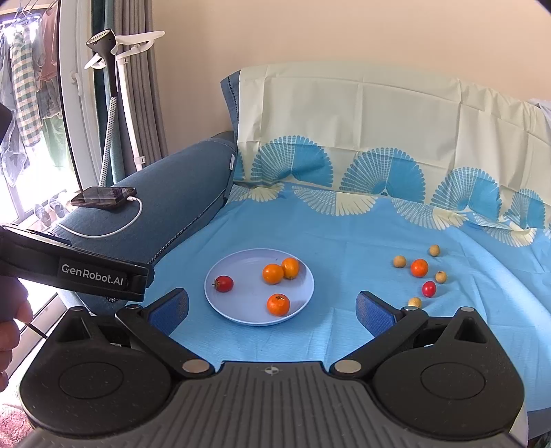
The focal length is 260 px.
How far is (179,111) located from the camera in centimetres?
99.0

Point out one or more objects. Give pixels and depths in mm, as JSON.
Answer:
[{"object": "backrest", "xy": [378, 114], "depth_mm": 635}, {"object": "pale blue plate", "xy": [240, 310], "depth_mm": 407}, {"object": "red tomato", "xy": [224, 283], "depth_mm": 436}]

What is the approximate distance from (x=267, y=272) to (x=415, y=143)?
0.561m

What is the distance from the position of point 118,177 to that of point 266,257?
73.3 cm

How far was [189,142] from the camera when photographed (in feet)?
3.457

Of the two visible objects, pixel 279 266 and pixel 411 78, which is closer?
pixel 279 266

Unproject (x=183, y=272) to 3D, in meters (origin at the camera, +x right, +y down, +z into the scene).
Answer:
(-0.174, 0.080, 0.479)

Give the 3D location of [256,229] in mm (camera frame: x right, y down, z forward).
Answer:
(-40, -4, 616)

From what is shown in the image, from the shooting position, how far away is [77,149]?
0.857 metres

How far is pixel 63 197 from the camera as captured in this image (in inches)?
68.86

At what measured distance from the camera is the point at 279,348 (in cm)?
35.0

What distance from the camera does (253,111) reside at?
73.2 centimetres

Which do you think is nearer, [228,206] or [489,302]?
[489,302]

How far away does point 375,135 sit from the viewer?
66.0 centimetres

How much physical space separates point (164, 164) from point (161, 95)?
611 millimetres

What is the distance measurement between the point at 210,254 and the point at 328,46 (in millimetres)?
735

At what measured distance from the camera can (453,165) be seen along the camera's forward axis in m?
0.611

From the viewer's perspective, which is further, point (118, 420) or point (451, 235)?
point (451, 235)
